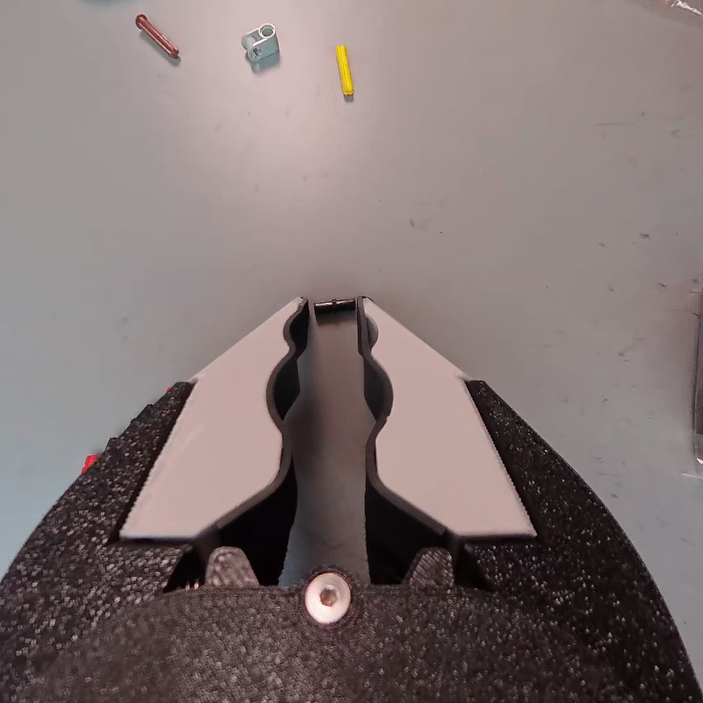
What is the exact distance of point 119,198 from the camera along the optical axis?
0.525 feet

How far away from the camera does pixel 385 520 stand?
77 millimetres

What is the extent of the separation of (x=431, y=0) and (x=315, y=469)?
21.6 cm

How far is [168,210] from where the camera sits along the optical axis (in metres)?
0.160

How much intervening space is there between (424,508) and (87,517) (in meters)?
0.056

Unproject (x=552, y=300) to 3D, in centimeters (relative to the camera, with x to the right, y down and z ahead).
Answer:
(7.9, -2.0, 15.8)

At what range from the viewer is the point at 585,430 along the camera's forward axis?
0.149 meters

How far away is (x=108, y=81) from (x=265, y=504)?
20.1 cm

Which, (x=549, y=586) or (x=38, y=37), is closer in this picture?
(x=549, y=586)

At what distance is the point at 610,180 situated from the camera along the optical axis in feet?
0.550

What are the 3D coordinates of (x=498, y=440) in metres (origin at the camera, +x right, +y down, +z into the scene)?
(0.030, 0.018, 0.082)

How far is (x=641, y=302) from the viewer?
0.520ft

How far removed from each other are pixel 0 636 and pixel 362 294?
0.131 m

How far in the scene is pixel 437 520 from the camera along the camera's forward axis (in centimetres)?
6.7

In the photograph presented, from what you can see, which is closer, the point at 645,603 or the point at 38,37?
the point at 645,603

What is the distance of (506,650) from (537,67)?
21.8cm

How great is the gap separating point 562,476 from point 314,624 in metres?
0.052

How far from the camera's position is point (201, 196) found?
0.529 ft

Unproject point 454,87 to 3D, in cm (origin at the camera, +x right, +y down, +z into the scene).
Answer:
(4.5, -11.7, 17.4)

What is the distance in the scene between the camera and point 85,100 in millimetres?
167
